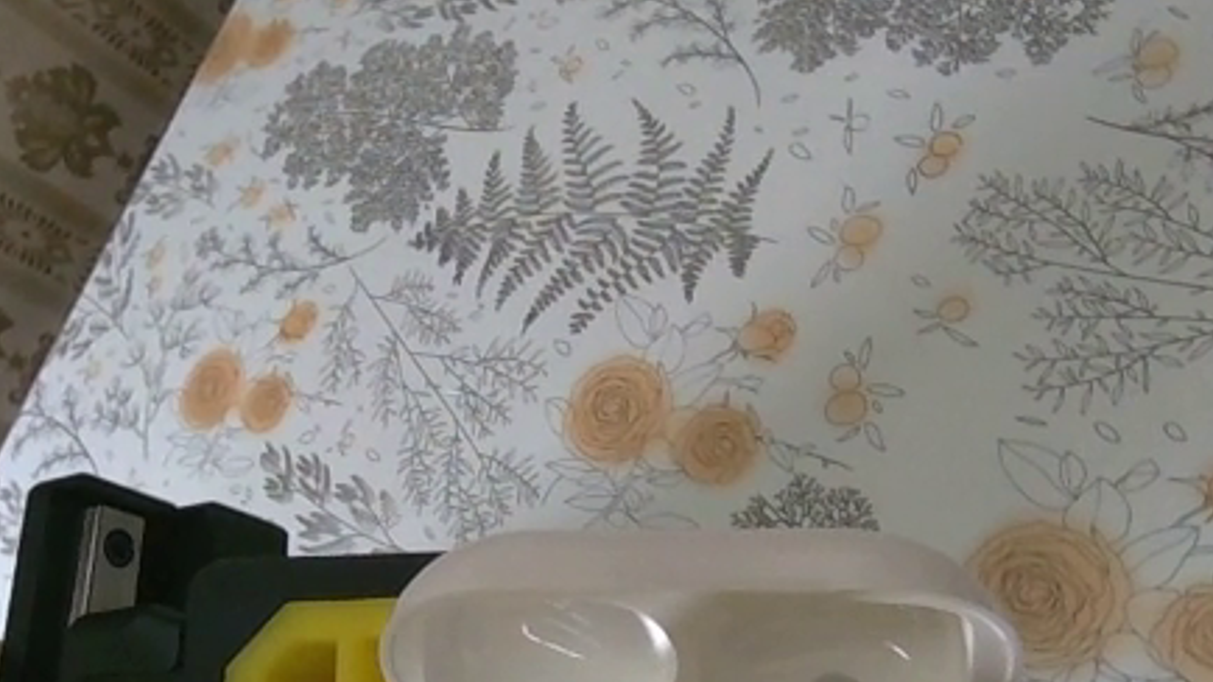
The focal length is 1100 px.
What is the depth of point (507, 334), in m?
0.42
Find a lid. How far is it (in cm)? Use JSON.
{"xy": [837, 635], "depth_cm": 10.4}
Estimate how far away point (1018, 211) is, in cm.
32.6
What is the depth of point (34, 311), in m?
0.67
